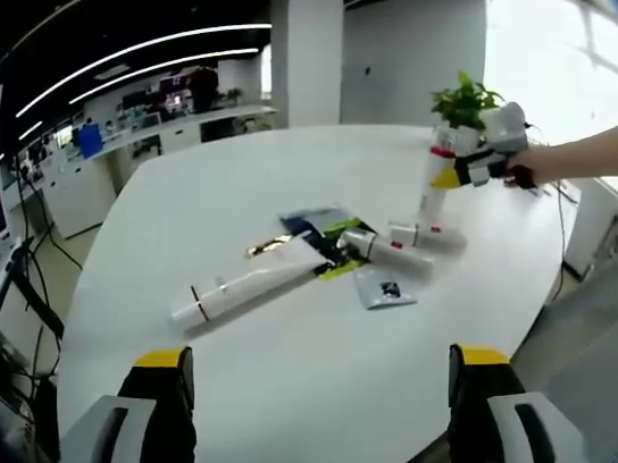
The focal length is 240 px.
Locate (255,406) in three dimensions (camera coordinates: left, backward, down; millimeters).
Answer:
(46, -155, 142)

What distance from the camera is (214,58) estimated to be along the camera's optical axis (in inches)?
162.66

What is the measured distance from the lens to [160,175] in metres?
0.635

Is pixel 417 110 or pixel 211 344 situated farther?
pixel 417 110

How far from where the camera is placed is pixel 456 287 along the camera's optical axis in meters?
0.257

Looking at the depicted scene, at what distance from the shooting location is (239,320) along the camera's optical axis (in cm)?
23.0

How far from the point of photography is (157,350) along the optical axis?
19.1 centimetres

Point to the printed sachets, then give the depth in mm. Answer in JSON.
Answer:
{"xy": [325, 240], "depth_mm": 333}

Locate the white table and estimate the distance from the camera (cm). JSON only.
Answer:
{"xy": [302, 387], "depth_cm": 17.1}

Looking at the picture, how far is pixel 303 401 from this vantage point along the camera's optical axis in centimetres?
16.0

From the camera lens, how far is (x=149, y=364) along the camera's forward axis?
0.073 m

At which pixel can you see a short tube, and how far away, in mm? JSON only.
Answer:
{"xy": [418, 235], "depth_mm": 311}

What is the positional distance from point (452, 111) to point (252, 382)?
111.8 centimetres

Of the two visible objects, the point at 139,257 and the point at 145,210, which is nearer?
the point at 139,257

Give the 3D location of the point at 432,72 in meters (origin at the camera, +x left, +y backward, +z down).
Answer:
(-1.326, -1.957, -1.788)

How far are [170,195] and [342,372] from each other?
51.8 cm

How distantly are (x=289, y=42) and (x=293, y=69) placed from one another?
13.79 inches

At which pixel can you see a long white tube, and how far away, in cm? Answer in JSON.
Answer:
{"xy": [243, 291], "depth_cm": 23.9}

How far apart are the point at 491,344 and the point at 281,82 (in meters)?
2.997

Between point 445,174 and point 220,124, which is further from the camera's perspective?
point 220,124

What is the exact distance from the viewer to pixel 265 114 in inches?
90.24
